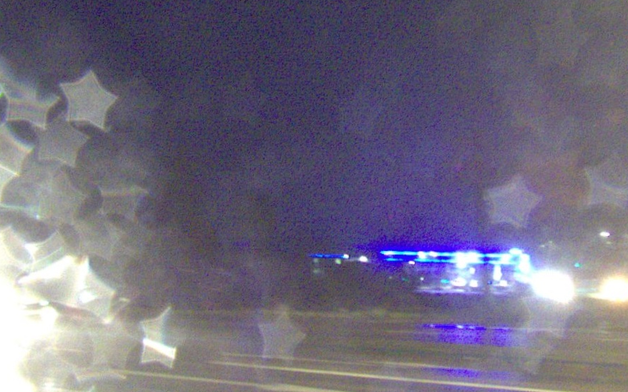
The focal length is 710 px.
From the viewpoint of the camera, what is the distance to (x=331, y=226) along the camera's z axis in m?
34.1

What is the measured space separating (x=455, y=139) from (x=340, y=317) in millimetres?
12033

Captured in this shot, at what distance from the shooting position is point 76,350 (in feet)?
44.0

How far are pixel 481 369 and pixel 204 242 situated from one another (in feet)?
97.6

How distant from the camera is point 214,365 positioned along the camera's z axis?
10921 millimetres

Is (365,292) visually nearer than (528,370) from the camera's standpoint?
No

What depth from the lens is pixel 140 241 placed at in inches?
1898

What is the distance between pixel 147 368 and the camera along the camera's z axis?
1072 cm

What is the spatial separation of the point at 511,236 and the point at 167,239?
2324 centimetres

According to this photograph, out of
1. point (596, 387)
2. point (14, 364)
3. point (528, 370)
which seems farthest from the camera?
point (528, 370)

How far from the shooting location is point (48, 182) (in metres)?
53.7

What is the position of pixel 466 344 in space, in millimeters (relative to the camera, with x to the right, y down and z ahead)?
(3293, 3110, 15210)

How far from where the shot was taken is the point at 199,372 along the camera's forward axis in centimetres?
1034

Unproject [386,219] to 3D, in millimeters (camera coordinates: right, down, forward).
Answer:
(6730, 2212, 66785)

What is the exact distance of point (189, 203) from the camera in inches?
1862

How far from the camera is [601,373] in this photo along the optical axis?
11622 mm

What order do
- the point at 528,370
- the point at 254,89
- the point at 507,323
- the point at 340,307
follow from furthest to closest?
the point at 340,307
the point at 507,323
the point at 528,370
the point at 254,89

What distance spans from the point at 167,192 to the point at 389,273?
713 inches

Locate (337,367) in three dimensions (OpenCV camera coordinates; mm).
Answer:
(369, 2645, 11165)

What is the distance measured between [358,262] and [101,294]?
14.2 m

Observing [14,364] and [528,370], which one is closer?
[14,364]

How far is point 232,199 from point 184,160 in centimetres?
528

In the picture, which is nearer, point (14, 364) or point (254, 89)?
point (254, 89)
